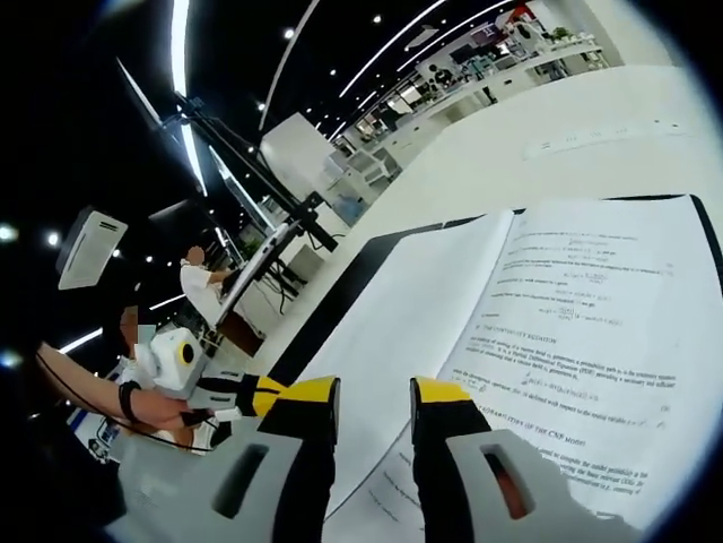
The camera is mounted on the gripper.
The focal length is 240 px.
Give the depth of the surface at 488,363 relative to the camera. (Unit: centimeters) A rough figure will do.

The surface at 488,363 sits about 12 centimeters away.

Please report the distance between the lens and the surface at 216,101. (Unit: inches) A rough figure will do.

85 inches.

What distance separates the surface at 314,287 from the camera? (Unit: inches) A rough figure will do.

The camera is 19 inches from the surface at 314,287.

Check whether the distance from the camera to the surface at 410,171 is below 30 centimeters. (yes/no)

no

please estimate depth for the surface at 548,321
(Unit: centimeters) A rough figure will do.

Depth: 11 centimeters.

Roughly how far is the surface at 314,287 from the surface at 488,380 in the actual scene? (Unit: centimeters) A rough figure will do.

roughly 41 centimeters

